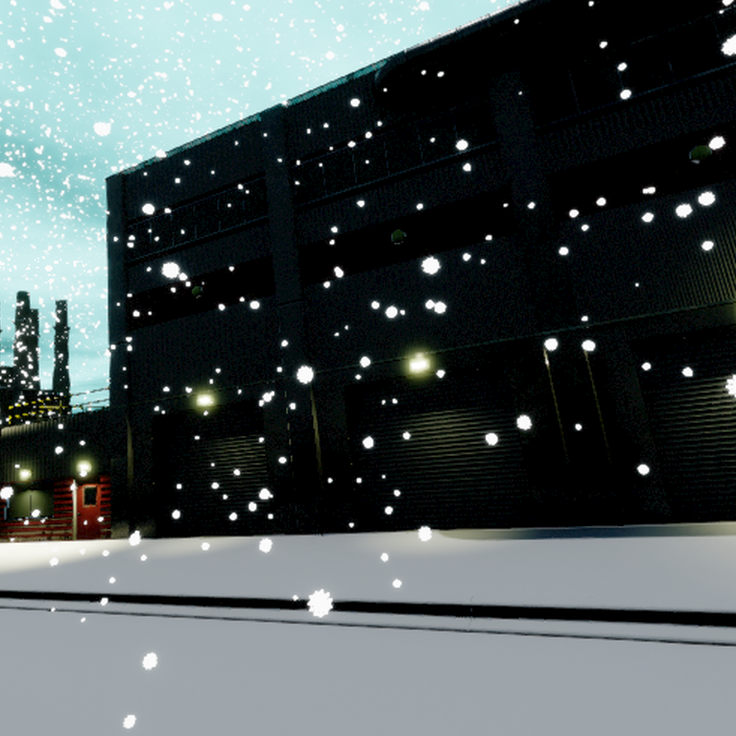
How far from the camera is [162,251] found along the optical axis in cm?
1843

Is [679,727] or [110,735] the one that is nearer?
[679,727]

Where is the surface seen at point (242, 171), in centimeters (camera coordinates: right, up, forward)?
(-484, 751, 1734)

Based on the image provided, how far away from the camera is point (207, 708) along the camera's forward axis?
6398 mm

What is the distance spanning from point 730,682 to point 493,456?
8074 mm

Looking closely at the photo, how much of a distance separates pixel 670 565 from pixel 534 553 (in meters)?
2.44

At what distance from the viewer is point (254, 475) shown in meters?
16.6

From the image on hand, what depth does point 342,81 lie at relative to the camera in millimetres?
15959

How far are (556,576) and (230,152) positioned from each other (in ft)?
56.1

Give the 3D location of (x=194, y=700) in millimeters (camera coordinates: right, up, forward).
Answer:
(-2339, -4364, 6617)

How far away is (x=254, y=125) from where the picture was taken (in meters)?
17.3

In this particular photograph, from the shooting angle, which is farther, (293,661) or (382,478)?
(382,478)

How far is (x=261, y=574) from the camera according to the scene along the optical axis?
11.3 m

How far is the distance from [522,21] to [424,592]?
14.5 meters

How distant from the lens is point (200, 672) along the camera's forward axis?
291 inches

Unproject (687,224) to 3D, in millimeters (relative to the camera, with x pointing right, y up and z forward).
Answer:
(7963, 3686, 12382)

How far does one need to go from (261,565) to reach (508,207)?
1176 centimetres

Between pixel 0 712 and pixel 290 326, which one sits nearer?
pixel 0 712

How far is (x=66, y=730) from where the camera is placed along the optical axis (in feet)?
20.2

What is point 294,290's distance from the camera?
15946 mm

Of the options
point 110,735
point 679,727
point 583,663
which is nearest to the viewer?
point 679,727

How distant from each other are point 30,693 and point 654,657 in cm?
871

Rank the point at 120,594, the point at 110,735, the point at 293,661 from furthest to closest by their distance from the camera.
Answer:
the point at 120,594
the point at 293,661
the point at 110,735
